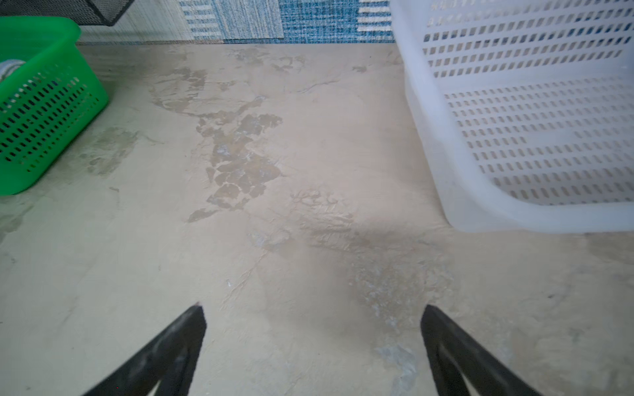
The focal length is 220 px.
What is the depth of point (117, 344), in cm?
20.0
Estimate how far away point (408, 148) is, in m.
0.268
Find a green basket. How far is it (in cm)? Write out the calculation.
Pixel: (53, 95)
Edges: (53, 17), (53, 160)
Size in the image = 160 - 17 = 143 px
Actual size: about 19.4 cm
Distance = focal length * actual size / size in the image = 220 * 19.4 / 143 = 29.8 cm
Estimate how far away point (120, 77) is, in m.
0.413
